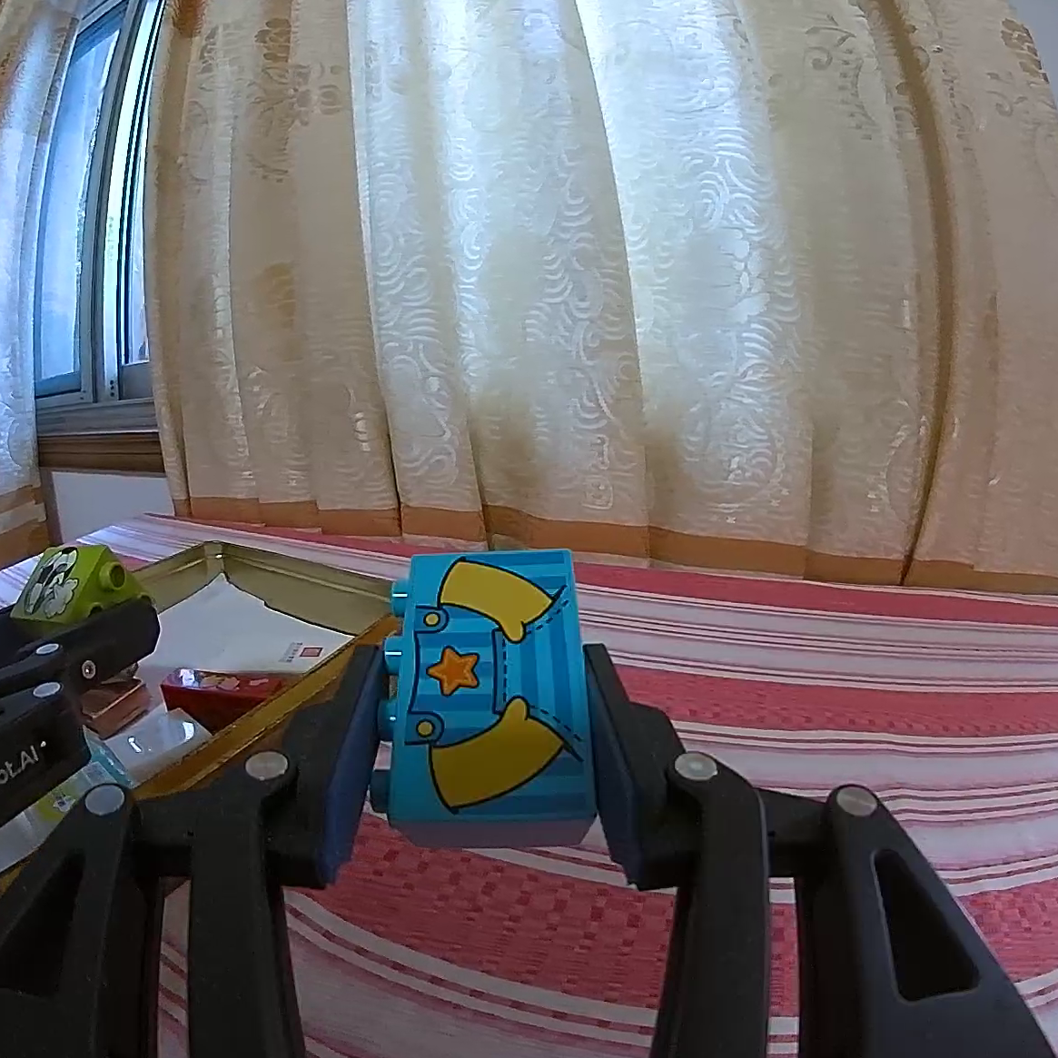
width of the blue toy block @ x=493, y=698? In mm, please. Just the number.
40
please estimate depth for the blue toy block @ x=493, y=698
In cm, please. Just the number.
10.6
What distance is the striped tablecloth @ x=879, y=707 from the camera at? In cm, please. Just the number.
26.0
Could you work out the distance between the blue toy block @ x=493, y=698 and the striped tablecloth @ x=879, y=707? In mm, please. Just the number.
299
